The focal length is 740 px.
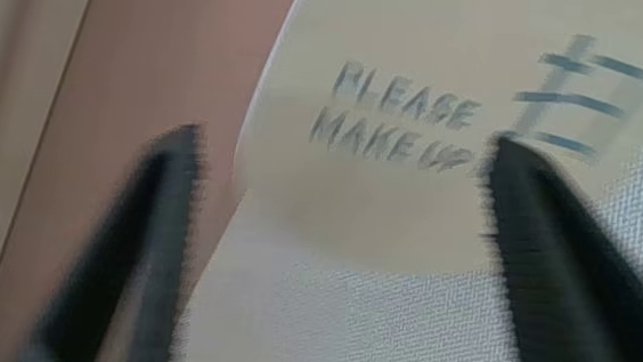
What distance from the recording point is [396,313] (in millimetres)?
224

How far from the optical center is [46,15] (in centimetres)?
54.3

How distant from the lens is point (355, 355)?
235mm

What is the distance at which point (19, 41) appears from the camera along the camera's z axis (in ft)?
1.765

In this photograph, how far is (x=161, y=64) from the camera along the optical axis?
44.1 centimetres

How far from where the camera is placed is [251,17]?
1.186 ft

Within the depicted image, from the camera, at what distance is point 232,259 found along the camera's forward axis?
0.306 m

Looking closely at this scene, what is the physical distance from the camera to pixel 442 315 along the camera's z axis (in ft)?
0.687
